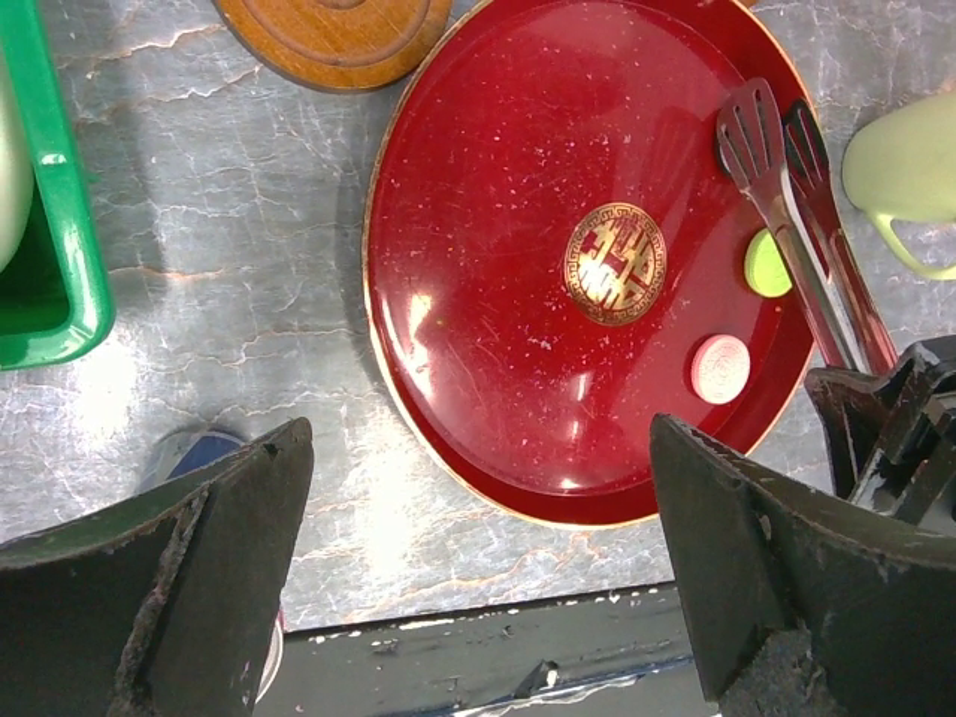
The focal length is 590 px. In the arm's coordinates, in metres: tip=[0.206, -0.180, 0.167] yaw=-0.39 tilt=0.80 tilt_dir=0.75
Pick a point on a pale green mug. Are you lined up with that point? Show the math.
Pale green mug: pixel (901, 157)
Where the gripper would land if lowered straight down: (356, 355)
Offset right in the image ~ 0.329 m
Offset up in the image ~ 0.113 m
Image right, in the arm's axes = (cos(yaw), sin(yaw)) = (cos(-0.39), sin(-0.39)) = (0.925, -0.380)
Image up, in the arm's axes = (-sin(yaw), cos(yaw)) = (0.380, 0.925)
Move = offset right * image right + offset up * image up = 0.329 * (0.925, -0.380) + 0.113 * (0.380, 0.925) = (0.347, -0.020) m
Goal = tip + move = (0.206, -0.180) + (0.347, -0.020) = (0.553, -0.200) m
Distance to move = sqrt(0.347**2 + (-0.020)**2) = 0.348 m
Lined up (within 0.02 m)? 0.348 >= 0.02, so no
